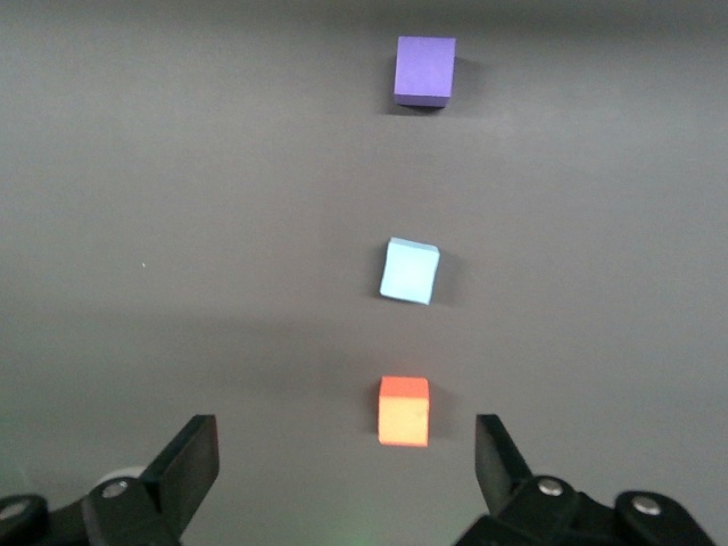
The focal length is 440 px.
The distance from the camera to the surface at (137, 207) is 0.592 metres.
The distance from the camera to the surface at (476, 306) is 0.574 metres.
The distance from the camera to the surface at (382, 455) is 0.625 metres.
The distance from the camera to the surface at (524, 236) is 0.552 metres.
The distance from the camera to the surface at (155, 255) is 0.602 metres.
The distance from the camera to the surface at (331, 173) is 0.560 metres.
